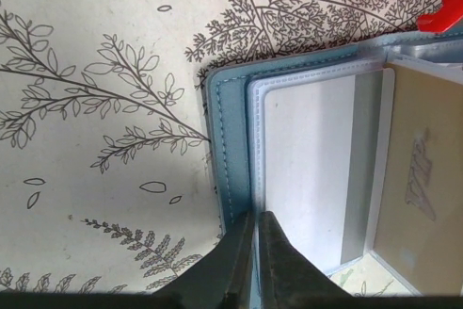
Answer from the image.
Question: Give me the side offset to the tan card at (449, 115), measured from the fingertips. [cm] Use a full sentence.
Answer: The lateral offset of the tan card at (449, 115) from the gripper fingertips is 6.5 cm right.

Question: How far ahead along the tool axis is the tan card at (449, 115) from the TCP? [cm] Use a full sentence.
Answer: Measured along the approach axis, the fingertips are short of the tan card at (449, 115) by 1.9 cm.

